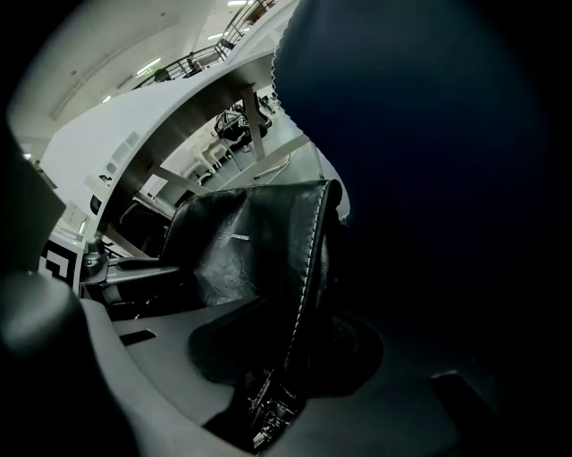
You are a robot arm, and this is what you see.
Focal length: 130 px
Query: the bag at (237,253) or the surface at (202,141) nearer to camera
Result: bag at (237,253)
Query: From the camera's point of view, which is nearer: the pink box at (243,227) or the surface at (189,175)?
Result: No pink box in this image.
